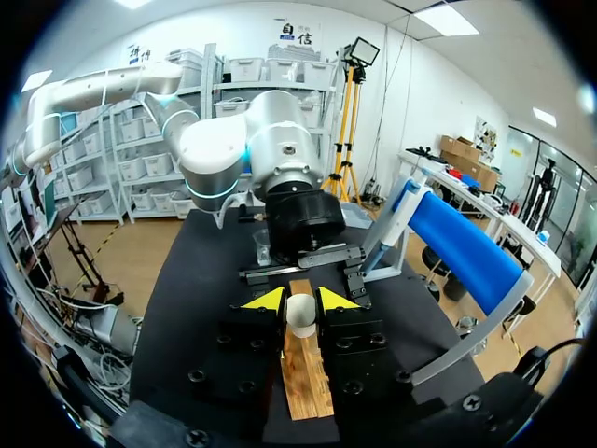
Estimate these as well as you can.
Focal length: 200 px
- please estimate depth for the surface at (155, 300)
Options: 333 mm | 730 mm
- 333 mm
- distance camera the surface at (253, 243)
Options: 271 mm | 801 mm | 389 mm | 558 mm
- 558 mm
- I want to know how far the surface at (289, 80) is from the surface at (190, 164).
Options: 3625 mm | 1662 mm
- 1662 mm
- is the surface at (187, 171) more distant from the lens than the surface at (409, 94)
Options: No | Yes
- No
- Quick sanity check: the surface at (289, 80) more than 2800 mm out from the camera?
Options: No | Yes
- No
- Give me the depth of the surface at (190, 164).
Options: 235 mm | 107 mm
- 235 mm
